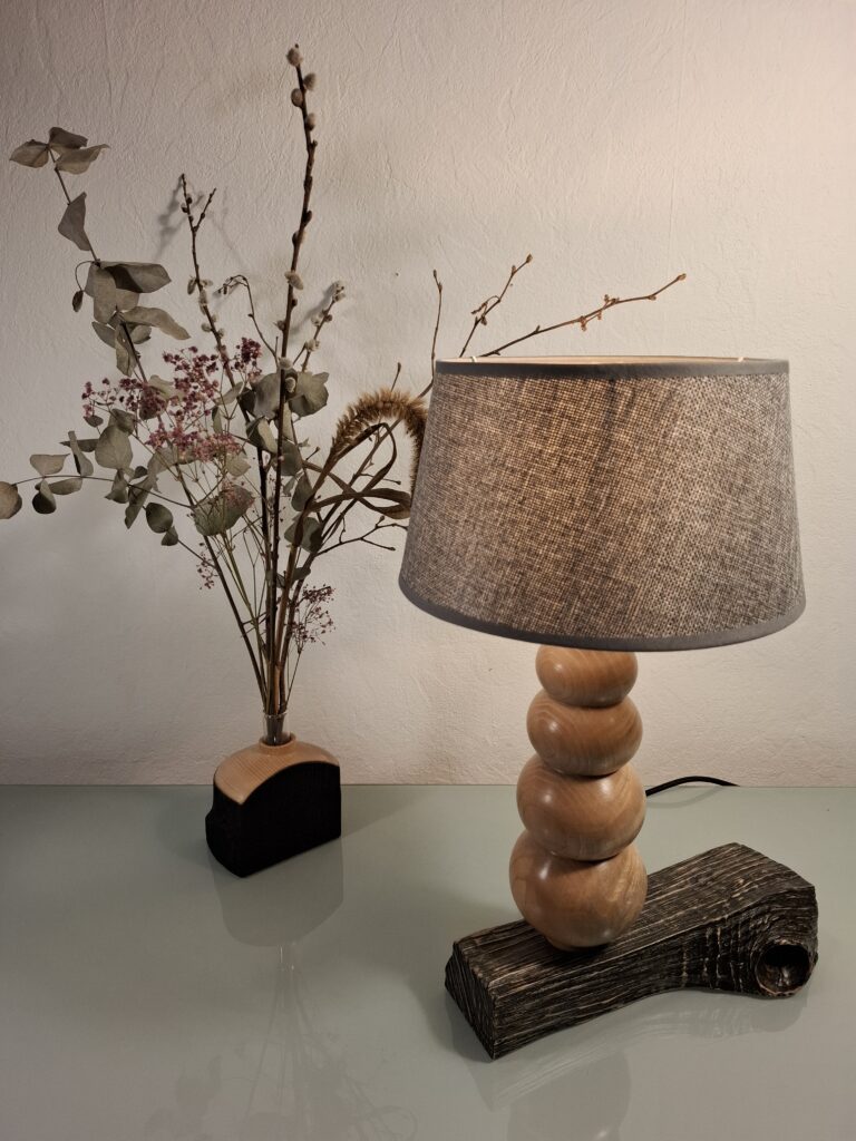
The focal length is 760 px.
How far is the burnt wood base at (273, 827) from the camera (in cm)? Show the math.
Edges: (205, 837), (341, 802)
Physical size ≈ 15.1 cm
Size in the image = √((341 − 205)² + (837 − 802)²) = 140 px
Depth = focal length × physical size ÷ size in the image = 760 × 15.1 ÷ 140 = 82.0 cm
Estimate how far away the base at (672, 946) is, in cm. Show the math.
Edges: (446, 987), (818, 907)
Physical size ≈ 31.8 cm
Size in the image = √((818 − 446)² + (987 − 907)²) = 381 px
Depth = focal length × physical size ÷ size in the image = 760 × 31.8 ÷ 381 = 63.4 cm
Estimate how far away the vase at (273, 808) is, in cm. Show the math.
Edges: (259, 742), (259, 872)
Physical size ≈ 14.0 cm
Size in the image = 872 − 742 = 130 px
Depth = focal length × physical size ÷ size in the image = 760 × 14.0 ÷ 130 = 81.8 cm
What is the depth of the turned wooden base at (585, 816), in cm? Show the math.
Edges: (576, 649), (576, 949)
Physical size ≈ 22.9 cm
Size in the image = 949 − 649 = 300 px
Depth = focal length × physical size ÷ size in the image = 760 × 22.9 ÷ 300 = 58.0 cm
